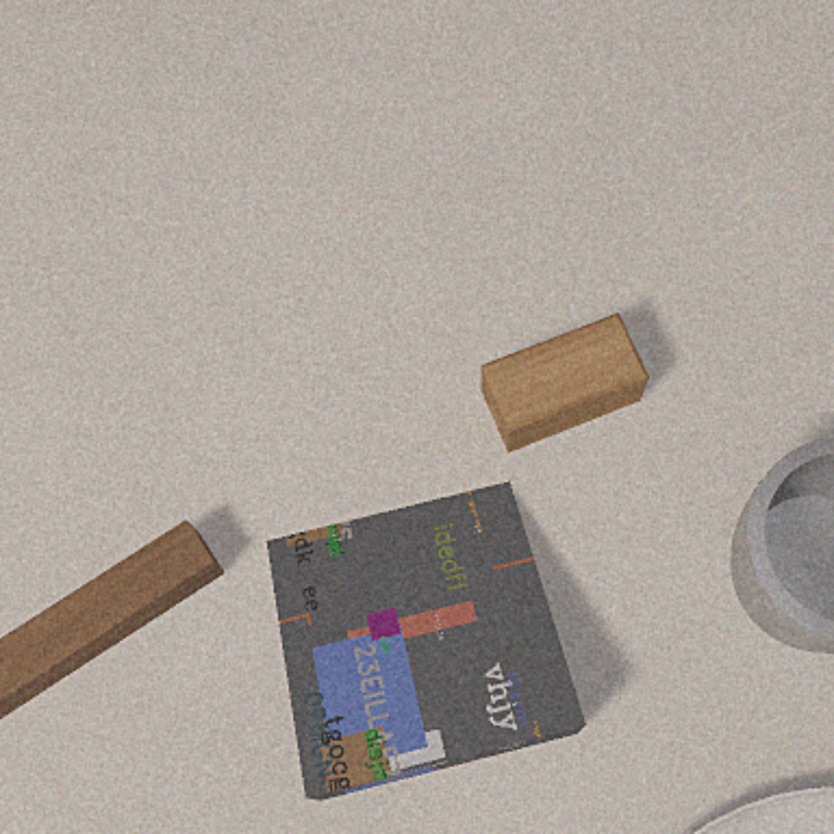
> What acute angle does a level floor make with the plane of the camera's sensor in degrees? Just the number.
17
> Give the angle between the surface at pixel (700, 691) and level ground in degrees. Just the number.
0
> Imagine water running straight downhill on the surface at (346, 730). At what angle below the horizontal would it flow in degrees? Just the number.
24
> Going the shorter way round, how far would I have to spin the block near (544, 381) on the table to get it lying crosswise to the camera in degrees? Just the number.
21
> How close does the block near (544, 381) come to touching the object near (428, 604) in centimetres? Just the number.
0.8
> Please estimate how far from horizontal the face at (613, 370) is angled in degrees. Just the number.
1
